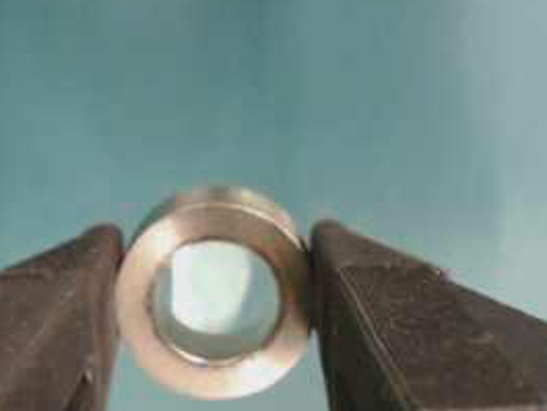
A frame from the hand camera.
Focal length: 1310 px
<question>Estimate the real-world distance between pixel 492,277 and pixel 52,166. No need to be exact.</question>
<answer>6 centimeters</answer>
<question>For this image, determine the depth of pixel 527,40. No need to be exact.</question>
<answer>19 centimeters</answer>
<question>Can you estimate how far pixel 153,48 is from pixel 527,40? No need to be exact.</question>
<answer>5 centimeters</answer>
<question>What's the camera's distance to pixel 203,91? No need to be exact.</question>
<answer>19 centimeters</answer>
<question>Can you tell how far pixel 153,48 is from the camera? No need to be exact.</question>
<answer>18 centimeters</answer>
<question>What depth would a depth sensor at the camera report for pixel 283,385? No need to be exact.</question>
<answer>19 centimeters</answer>
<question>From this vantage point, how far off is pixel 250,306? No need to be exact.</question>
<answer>19 centimeters</answer>
